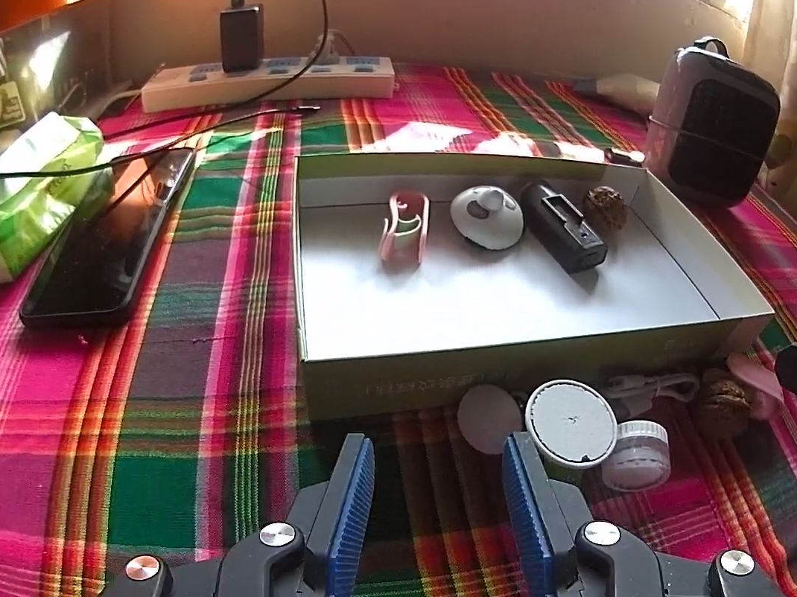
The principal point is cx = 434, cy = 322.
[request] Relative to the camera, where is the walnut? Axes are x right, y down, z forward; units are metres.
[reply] [0.106, -0.076, 0.265]
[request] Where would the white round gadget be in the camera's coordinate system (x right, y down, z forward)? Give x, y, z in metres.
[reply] [0.028, -0.061, 0.243]
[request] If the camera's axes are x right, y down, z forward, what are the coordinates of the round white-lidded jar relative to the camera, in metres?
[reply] [0.045, 0.031, 0.147]
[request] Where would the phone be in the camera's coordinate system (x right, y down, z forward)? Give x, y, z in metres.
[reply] [-0.188, -0.049, 0.205]
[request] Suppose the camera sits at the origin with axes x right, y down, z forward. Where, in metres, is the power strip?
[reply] [-0.154, -0.231, 0.361]
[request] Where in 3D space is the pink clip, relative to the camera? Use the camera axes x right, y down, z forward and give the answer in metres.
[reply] [-0.016, -0.055, 0.235]
